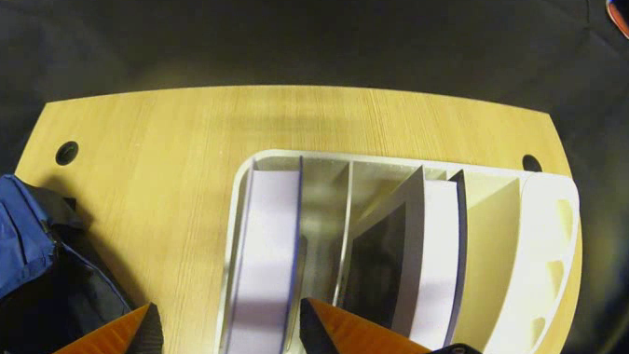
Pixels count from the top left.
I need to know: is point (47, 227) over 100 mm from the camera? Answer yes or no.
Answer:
Yes
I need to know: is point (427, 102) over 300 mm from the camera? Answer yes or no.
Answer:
Yes
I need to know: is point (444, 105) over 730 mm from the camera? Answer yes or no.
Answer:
No
